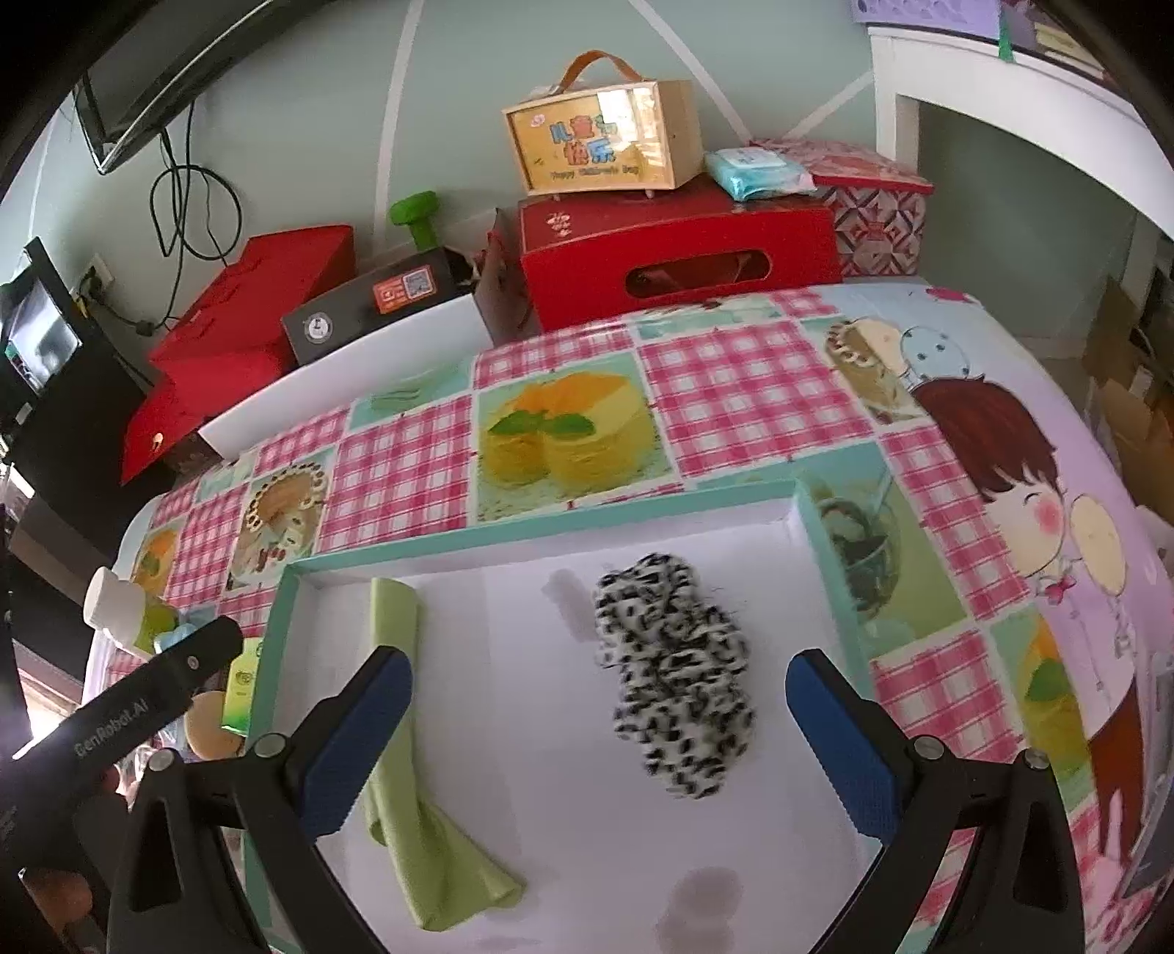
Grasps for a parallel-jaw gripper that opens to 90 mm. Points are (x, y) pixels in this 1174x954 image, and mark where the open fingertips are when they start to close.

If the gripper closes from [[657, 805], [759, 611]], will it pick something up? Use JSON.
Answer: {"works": true}

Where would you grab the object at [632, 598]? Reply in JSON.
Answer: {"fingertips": [[584, 693], [773, 647]]}

